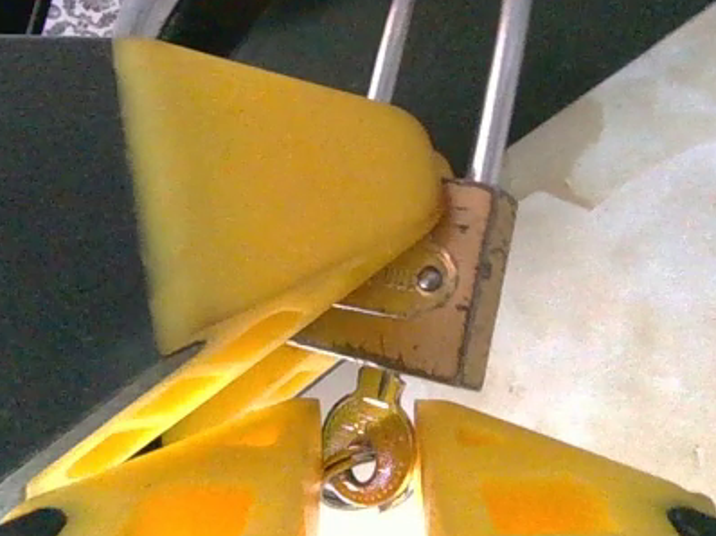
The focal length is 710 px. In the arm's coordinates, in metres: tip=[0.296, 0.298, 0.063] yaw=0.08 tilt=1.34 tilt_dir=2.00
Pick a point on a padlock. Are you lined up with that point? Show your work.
Padlock: pixel (421, 321)
Where the gripper would land if it went straight down: (368, 434)
Gap right in the image ≈ 0.018 m
Gap up in the image ≈ 0.008 m
Image right, in the arm's axes = (cos(yaw), sin(yaw)) = (cos(0.08), sin(0.08)) = (0.997, 0.080)
Image up, in the arm's axes = (-sin(yaw), cos(yaw)) = (-0.080, 0.997)
Move = gap right × image right + gap up × image up = 0.018 × (0.997, 0.080) + 0.008 × (-0.080, 0.997) = (0.017, 0.009) m
Goal = tip + move = (0.296, 0.298) + (0.017, 0.009) = (0.313, 0.307) m
Distance to move = √(0.017² + 0.009²) = 0.019 m
Lined up (within 0.02 m)? 0.019 < 0.02, so yes
